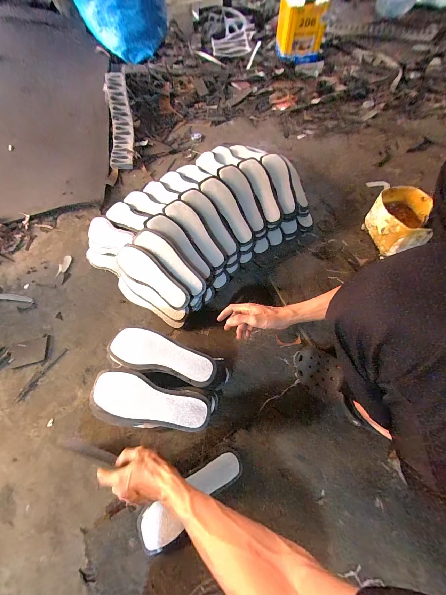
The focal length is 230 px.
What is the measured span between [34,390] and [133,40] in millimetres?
1812

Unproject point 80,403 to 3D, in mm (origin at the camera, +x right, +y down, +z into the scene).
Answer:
(-370, 274, 611)

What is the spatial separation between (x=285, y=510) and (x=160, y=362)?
0.386 meters

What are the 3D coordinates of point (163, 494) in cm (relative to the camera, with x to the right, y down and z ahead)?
(-10.0, 33.1, 39.5)

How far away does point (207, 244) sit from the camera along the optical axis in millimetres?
696

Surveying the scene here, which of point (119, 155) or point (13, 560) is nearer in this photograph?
point (13, 560)

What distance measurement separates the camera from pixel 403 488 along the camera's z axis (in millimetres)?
462

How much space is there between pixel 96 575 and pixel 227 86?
176.6 cm

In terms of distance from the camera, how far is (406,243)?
0.693 metres

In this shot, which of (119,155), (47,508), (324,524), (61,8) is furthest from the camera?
(61,8)

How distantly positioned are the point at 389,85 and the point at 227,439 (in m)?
1.969

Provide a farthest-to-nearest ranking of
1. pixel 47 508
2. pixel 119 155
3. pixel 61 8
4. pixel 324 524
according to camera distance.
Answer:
pixel 61 8
pixel 119 155
pixel 47 508
pixel 324 524

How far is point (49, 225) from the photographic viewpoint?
90.2 centimetres

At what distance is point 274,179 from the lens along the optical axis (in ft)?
2.650

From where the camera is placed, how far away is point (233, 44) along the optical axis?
63.98 inches

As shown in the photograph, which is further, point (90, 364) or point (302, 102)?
point (302, 102)

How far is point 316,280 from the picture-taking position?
0.745 metres

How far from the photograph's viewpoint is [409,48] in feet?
4.653

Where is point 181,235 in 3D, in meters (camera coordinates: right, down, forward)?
(-0.119, -0.177, 0.671)

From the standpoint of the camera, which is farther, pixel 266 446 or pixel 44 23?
pixel 44 23

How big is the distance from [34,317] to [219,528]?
756mm

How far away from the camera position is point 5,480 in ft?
1.765

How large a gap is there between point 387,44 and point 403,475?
2238 millimetres
